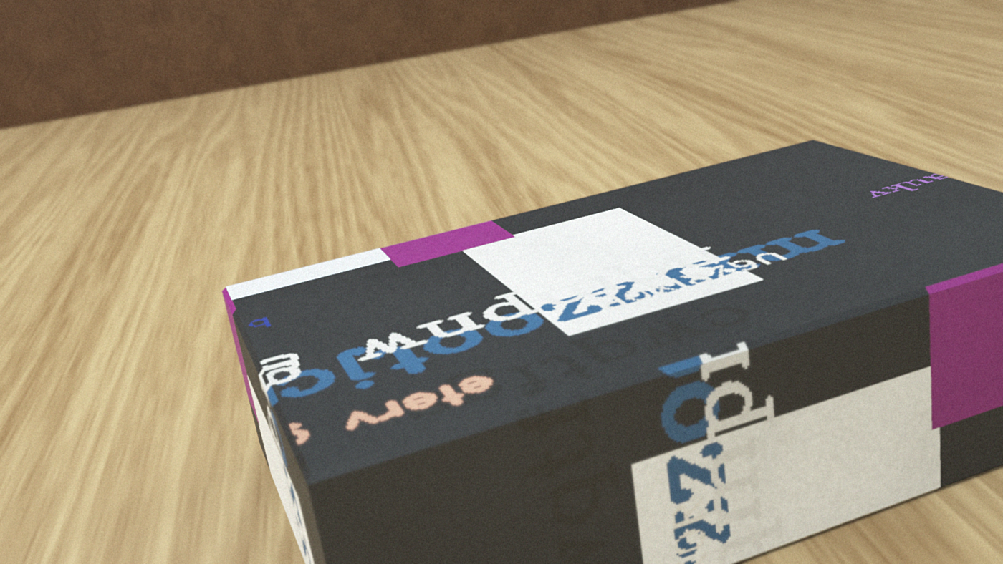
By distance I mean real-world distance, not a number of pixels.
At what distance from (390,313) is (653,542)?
52 millimetres

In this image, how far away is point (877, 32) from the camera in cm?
49.2

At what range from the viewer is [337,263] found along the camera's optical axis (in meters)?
0.196

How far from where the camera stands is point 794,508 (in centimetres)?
15.2

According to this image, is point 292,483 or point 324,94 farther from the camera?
point 324,94

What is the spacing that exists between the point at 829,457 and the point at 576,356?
0.123 feet

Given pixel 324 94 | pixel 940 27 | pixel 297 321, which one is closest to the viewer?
pixel 297 321

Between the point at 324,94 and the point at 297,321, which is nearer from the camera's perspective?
the point at 297,321

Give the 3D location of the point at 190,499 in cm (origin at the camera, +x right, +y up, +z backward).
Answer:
(-5.2, -3.7, -19.0)

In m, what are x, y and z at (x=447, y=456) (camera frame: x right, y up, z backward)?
(-0.006, -0.020, -0.131)

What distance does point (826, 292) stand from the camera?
0.502ft

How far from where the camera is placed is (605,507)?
0.461 ft

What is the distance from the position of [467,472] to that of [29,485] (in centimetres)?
10.9

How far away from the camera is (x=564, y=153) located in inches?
14.68

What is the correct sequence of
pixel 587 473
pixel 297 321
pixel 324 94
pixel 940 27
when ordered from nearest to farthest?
pixel 587 473 → pixel 297 321 → pixel 940 27 → pixel 324 94

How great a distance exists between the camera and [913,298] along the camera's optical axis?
0.488 ft

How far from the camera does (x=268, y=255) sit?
31.4 cm

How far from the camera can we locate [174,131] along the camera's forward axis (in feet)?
1.694

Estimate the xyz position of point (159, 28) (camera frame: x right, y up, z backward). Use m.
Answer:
(-0.179, 0.132, -0.592)

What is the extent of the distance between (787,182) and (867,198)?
0.060 ft

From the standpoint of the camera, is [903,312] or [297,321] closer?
[903,312]

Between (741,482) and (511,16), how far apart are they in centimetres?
50.5

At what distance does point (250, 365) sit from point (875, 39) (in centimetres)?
38.3
